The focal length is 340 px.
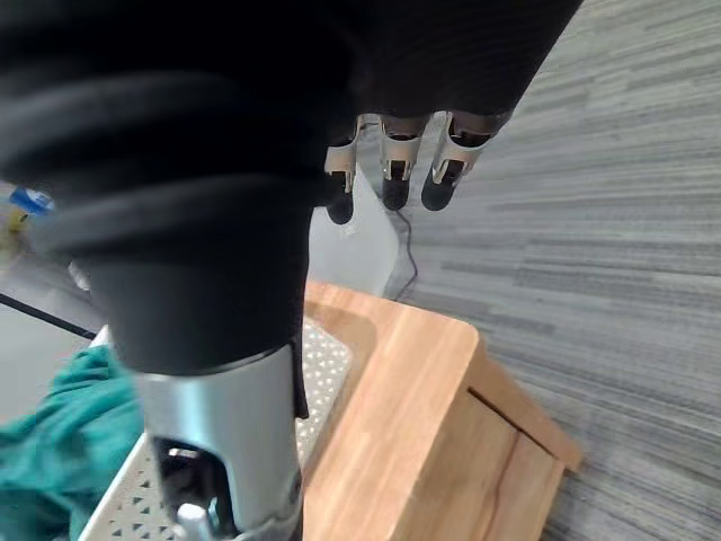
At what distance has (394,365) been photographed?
0.300 m

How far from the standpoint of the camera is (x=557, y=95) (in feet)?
3.240

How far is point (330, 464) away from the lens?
0.951ft

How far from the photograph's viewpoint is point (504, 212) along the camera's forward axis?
0.899m

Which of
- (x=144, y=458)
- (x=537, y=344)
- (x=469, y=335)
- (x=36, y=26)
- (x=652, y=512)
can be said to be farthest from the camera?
(x=537, y=344)

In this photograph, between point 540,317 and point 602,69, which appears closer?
point 540,317

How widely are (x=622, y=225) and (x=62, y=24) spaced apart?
0.908 metres

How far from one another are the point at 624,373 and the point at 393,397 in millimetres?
538

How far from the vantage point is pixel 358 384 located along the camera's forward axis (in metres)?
0.311

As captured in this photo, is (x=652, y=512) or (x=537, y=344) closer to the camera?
(x=652, y=512)

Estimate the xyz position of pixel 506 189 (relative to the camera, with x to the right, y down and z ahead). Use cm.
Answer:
(42.0, -25.4, 93.0)

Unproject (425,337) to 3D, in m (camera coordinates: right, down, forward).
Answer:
(0.063, 0.047, 0.294)

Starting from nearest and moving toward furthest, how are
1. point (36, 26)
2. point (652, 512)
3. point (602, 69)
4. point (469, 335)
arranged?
point (36, 26), point (469, 335), point (652, 512), point (602, 69)

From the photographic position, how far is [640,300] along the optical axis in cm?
63.3

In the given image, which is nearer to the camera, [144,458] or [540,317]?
[144,458]

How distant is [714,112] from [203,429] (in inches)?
43.44

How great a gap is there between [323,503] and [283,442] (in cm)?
27.1

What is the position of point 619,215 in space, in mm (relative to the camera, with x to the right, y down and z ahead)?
(569, -144, 727)

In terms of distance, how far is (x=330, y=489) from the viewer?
11.03 inches

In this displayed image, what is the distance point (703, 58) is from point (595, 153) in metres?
0.332

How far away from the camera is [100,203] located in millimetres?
41

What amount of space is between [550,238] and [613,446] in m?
0.443

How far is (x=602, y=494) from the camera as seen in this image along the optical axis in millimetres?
530
